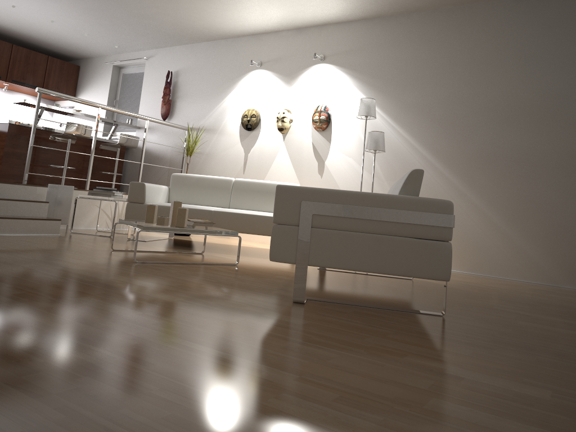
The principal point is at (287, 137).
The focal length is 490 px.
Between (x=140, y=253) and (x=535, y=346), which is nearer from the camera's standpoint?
(x=535, y=346)

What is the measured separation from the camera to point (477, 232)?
191 inches

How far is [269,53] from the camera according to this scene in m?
6.66

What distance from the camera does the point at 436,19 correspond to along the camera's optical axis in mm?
5451

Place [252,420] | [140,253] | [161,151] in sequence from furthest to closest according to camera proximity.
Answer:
[161,151] > [140,253] > [252,420]

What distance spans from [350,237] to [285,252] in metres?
0.33

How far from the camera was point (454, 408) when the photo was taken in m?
1.24

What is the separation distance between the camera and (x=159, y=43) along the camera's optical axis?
7658mm

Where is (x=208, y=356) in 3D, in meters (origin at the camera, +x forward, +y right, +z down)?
(1.47, -0.24, 0.65)

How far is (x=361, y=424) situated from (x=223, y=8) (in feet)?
18.0

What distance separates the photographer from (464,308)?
2764mm

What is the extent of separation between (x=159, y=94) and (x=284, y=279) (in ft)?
17.0

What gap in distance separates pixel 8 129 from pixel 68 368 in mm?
5913

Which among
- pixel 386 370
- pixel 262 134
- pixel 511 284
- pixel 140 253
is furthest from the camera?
pixel 262 134

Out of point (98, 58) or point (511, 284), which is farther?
point (98, 58)

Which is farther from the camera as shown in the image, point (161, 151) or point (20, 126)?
point (161, 151)

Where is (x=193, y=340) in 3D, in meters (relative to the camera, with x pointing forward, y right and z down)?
(1.63, -0.31, 0.67)

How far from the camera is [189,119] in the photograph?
7.27 m

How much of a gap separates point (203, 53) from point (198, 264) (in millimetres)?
4399

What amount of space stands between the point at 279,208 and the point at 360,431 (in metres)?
1.51

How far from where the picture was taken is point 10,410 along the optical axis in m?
1.00

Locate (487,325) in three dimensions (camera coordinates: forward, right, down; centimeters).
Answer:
(235, 95, 90)

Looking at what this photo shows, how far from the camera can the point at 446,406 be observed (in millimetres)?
1253
